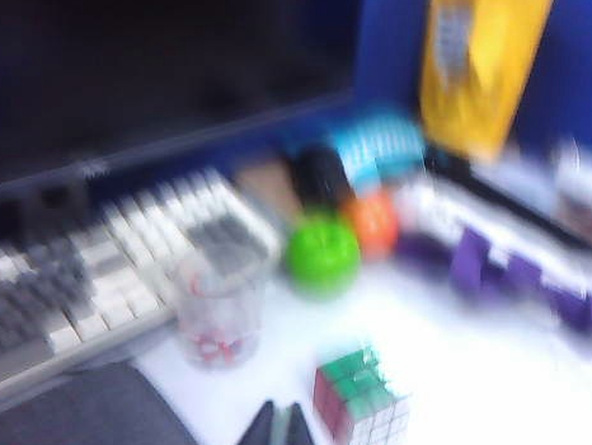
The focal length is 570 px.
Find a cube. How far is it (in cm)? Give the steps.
Pixel: (361, 406)
Endpoints: (324, 423), (396, 384)
Size in the image = √((396 - 324)² + (423 - 384)²) = 82 px
Real size ≈ 6.5 cm
Distance from the camera = focal length × real size / size in the image = 570 × 6.5 / 82 = 45.2 cm
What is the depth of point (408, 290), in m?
0.633
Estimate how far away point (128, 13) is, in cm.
44.1
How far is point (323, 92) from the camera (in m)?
0.634
